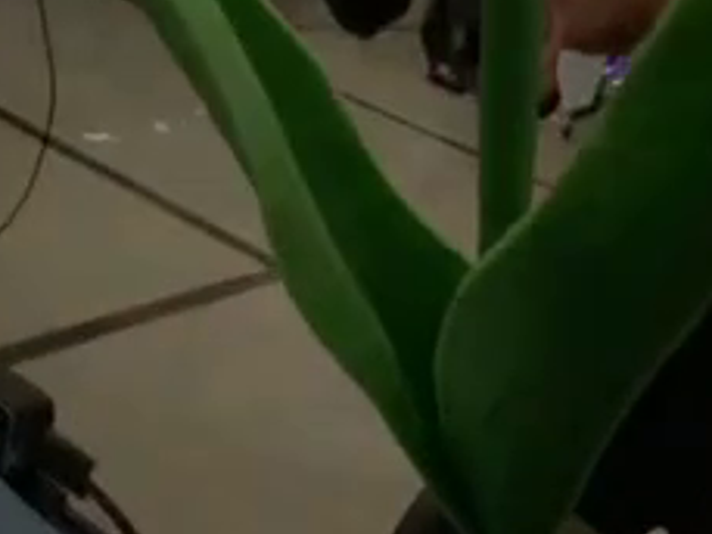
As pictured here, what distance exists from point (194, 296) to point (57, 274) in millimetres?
344

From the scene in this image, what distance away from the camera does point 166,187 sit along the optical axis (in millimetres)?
3302

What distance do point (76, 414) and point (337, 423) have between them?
1.851 feet

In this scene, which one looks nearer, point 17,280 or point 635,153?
point 635,153

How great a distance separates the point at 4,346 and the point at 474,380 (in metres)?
2.300

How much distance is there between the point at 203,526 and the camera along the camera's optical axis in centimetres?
184.1

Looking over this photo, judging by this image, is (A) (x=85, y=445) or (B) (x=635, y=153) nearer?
(B) (x=635, y=153)

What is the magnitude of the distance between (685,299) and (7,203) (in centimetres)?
302.1

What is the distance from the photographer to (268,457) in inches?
82.09

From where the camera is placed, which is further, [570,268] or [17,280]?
[17,280]

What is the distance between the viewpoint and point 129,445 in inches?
79.30

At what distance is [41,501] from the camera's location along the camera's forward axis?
1.708 ft

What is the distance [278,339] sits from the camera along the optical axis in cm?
256.5

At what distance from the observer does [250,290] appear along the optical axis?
109.00 inches

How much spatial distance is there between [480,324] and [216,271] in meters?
2.766

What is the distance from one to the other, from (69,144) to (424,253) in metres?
3.489

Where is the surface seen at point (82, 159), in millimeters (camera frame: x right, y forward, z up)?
(-877, 3353, 338)

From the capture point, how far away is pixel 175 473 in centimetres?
197.3

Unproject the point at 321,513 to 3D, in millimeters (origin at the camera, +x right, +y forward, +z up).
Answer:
(-66, 1951, -487)

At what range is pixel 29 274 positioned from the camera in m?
2.572

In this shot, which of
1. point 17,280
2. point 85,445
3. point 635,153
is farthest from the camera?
point 17,280

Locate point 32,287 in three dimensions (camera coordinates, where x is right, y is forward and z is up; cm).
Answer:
(-78.5, 251.0, -5.4)

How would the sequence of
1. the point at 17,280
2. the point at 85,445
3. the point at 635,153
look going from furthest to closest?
1. the point at 17,280
2. the point at 85,445
3. the point at 635,153
